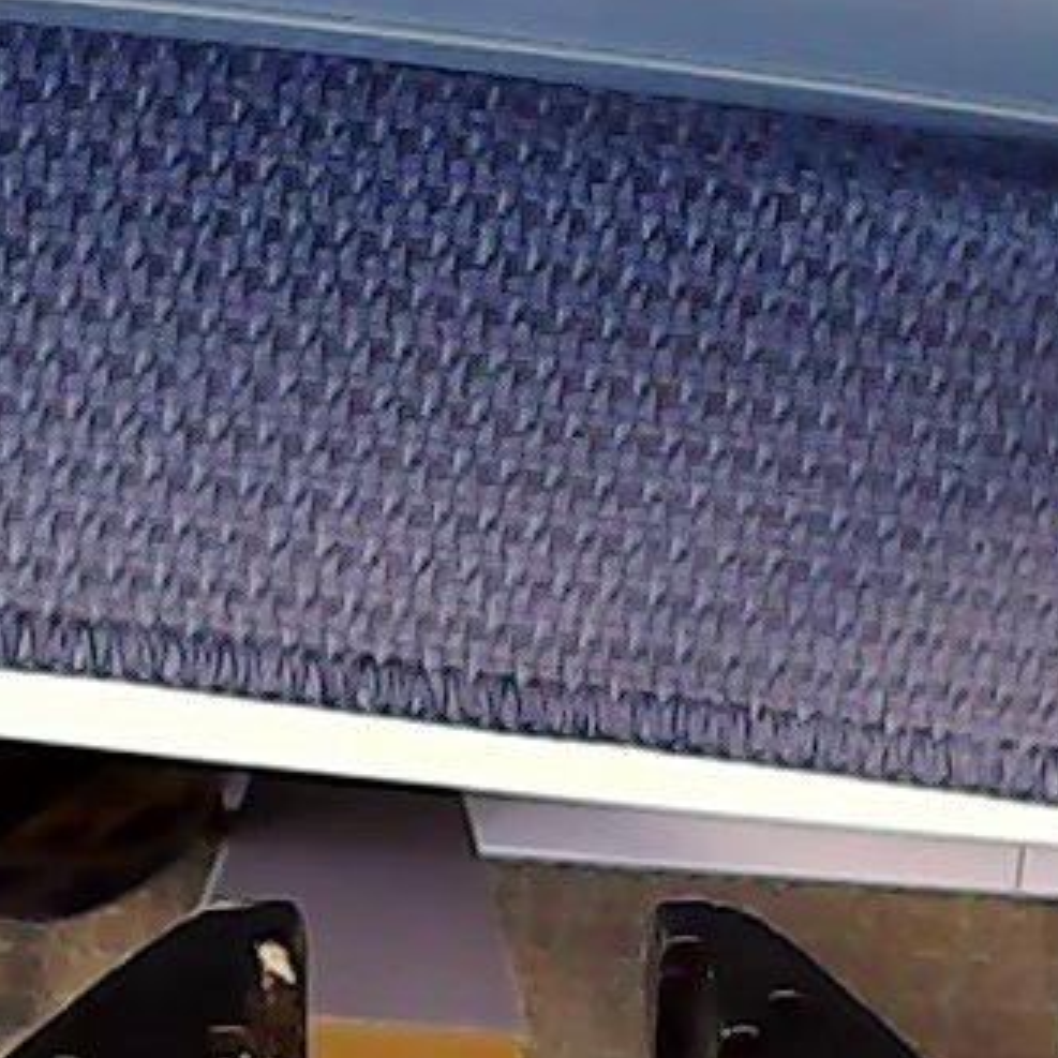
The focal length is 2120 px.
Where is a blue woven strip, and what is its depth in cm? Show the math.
Location: (516, 406)
Edge pixels: (345, 707), (425, 72)
Apparent span = sqrt((425 - 345)^2 + (707 - 72)^2) = 640 px
Real span ≈ 9.7 cm
Distance from the camera = focal length * real span / apparent span = 2120 * 9.7 / 640 = 32.1 cm
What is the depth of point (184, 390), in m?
0.31
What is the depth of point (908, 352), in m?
0.32
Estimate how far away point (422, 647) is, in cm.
32.1
